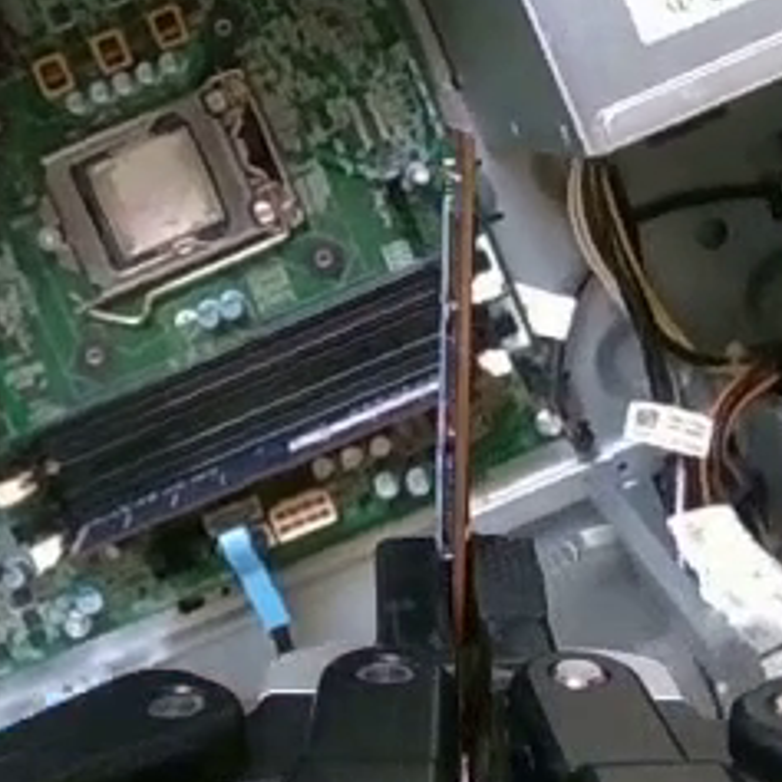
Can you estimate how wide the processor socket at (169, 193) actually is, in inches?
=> Approx. 2.7 inches
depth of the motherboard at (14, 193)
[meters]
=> Approx. 0.390 meters
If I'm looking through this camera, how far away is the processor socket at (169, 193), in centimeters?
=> Approx. 38.6 centimeters
